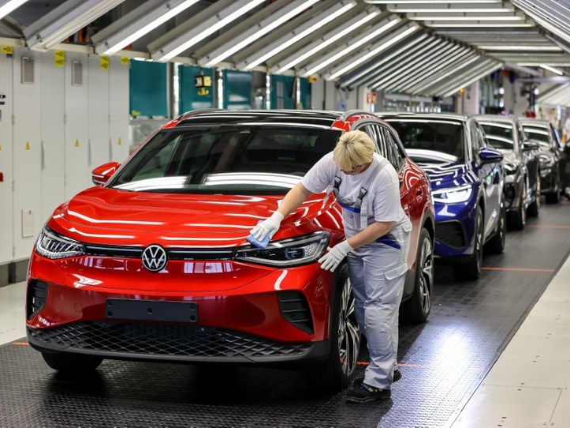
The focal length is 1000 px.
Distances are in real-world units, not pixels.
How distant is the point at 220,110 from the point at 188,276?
2115 millimetres

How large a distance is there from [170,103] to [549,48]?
40.8ft

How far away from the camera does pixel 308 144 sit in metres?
6.07

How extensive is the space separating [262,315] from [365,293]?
71 centimetres

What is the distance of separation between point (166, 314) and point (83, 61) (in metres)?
6.33

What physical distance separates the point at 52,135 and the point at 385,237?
5.80m

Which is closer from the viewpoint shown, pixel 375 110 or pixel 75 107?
pixel 75 107

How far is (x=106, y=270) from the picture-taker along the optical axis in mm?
5013

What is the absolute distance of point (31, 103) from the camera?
9.80 meters

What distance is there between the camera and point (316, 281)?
4.99 metres

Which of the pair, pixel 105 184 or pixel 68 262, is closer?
pixel 68 262

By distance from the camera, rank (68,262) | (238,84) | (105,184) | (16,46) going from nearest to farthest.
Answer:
(68,262) < (105,184) < (16,46) < (238,84)

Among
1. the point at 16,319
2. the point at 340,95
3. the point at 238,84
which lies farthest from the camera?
the point at 340,95

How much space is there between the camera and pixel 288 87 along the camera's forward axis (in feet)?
56.4

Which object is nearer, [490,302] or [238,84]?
[490,302]

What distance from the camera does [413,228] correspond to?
22.3ft

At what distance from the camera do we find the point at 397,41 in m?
18.9

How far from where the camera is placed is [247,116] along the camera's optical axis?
21.1 feet

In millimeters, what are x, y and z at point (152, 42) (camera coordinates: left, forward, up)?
(1613, 12122, 2088)

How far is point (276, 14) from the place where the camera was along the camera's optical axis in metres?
12.9

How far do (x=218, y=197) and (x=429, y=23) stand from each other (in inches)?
524

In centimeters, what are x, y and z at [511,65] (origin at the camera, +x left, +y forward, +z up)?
(-784, 3459, 512)

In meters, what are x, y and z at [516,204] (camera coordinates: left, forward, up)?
(-3.22, 13.87, 0.13)
